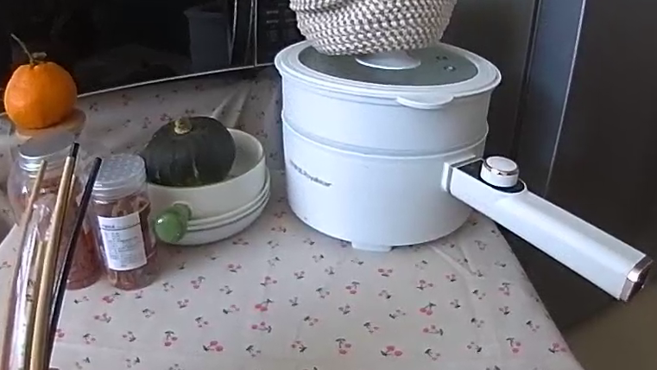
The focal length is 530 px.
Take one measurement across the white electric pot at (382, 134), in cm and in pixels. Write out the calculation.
Physical span ≈ 19.4 cm
Edge pixels: (448, 232), (482, 58)
Apparent span = √((482 - 448)² + (232 - 58)²) = 177 px
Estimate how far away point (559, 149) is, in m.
0.613
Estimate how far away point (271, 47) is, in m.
0.678
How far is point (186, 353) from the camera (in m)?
0.418
